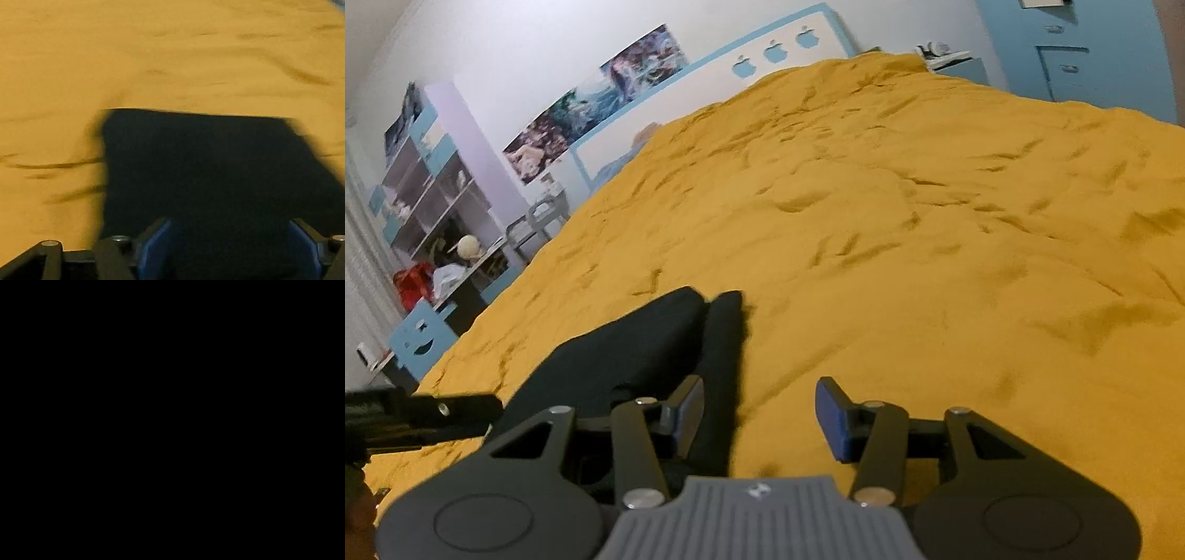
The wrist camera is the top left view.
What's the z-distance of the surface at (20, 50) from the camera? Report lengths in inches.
approximately 16.7in

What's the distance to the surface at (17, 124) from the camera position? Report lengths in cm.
approximately 30.2cm

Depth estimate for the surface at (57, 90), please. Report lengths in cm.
approximately 35.0cm

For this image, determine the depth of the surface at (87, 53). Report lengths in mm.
approximately 431mm

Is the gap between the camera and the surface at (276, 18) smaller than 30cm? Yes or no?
no

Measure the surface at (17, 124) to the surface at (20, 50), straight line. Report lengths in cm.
approximately 18.0cm

